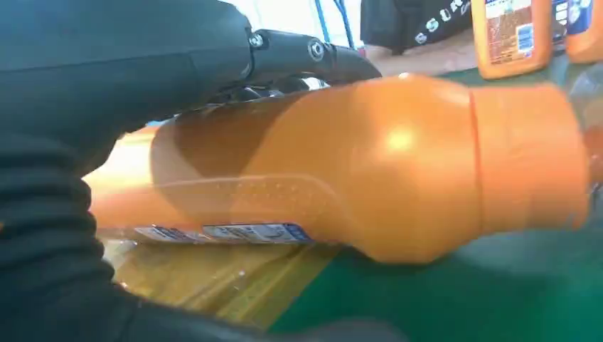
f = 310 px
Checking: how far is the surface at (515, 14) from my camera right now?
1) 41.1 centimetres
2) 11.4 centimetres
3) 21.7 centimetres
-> 1
